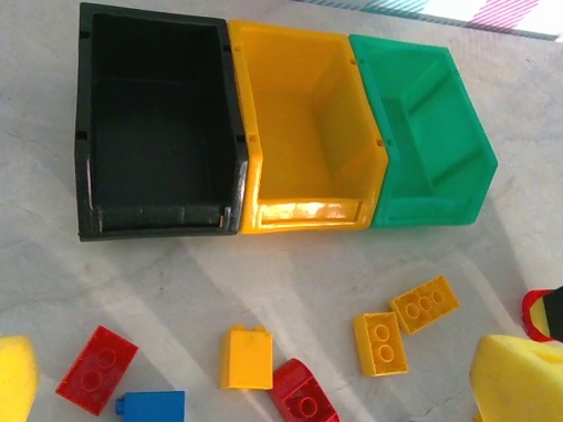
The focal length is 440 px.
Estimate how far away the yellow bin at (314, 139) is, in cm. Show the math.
True span ≈ 18.3 cm
Opposite edges: (304, 30), (316, 229)
Span in pixels = √((316 − 304)² + (229 − 30)²) = 199 px
Depth = focal length × true span ÷ span in pixels = 440 × 18.3 ÷ 199 = 40.5 cm
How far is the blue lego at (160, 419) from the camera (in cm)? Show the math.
True span ≈ 3.8 cm
Opposite edges: (123, 421), (184, 419)
Span in pixels = √((184 − 123)² + (421 − 419)²) = 61 px
Depth = focal length × true span ÷ span in pixels = 440 × 3.8 ÷ 61 = 27.4 cm
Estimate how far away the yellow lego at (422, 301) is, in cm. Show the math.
True span ≈ 3.2 cm
Opposite edges: (415, 288), (434, 322)
Span in pixels = √((434 − 415)² + (322 − 288)²) = 39 px
Depth = focal length × true span ÷ span in pixels = 440 × 3.2 ÷ 39 = 36.1 cm
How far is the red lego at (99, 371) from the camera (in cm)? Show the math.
True span ≈ 3.1 cm
Opposite edges: (77, 358), (117, 382)
Span in pixels = √((117 − 77)² + (382 − 358)²) = 47 px
Depth = focal length × true span ÷ span in pixels = 440 × 3.1 ÷ 47 = 29.0 cm
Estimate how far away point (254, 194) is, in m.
0.336
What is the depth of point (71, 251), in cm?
33.3
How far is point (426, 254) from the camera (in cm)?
42.9
